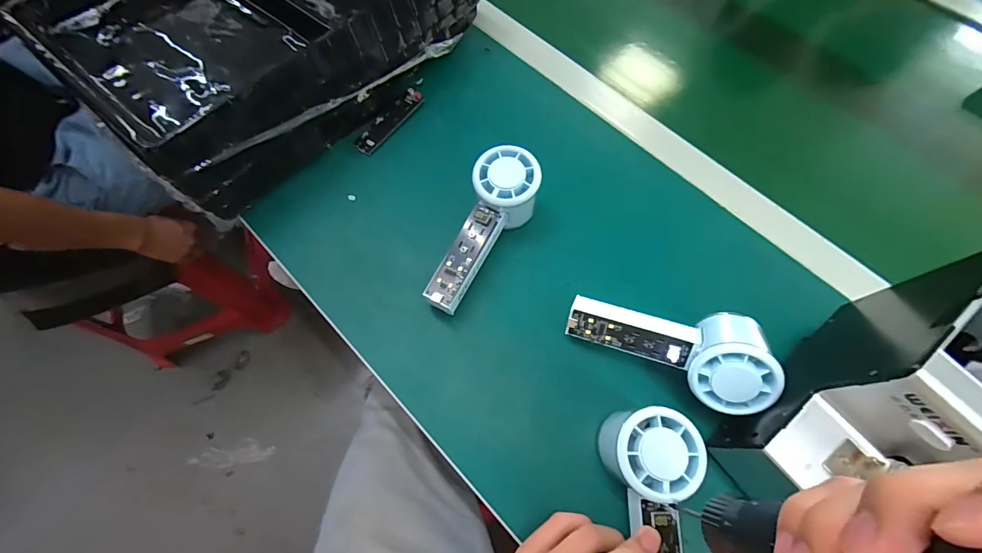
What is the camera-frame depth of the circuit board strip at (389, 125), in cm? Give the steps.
Opposite edges: (418, 91), (359, 151)
Actual span parallel to the image plane ≈ 9.0 cm
Span in pixels = √((418 − 359)² + (151 − 91)²) = 84 px
Focal length ≈ 410 px
Depth = focal length × actual span ÷ span in pixels = 410 × 9.0 ÷ 84 = 43.9 cm
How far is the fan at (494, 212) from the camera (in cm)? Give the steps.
Opposite edges: (519, 146), (451, 315)
Actual span parallel to the image plane ≈ 16.2 cm
Span in pixels = √((519 − 451)² + (315 − 146)²) = 182 px
Depth = focal length × actual span ÷ span in pixels = 410 × 16.2 ÷ 182 = 36.5 cm
